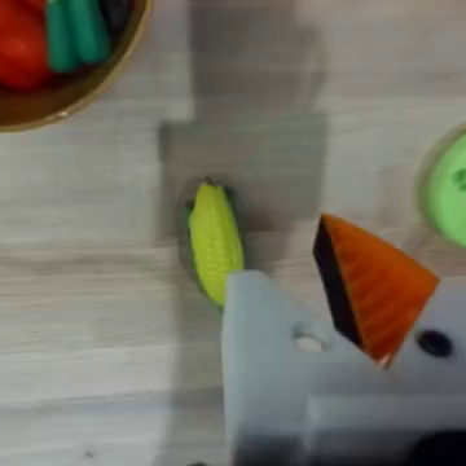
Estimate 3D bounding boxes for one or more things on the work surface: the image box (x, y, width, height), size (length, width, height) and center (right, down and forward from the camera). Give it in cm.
- yellow toy corn: [188, 181, 57, 124]; [7.5, 3.1, 3.3]; [-1.3, 0.4, 31.2] cm

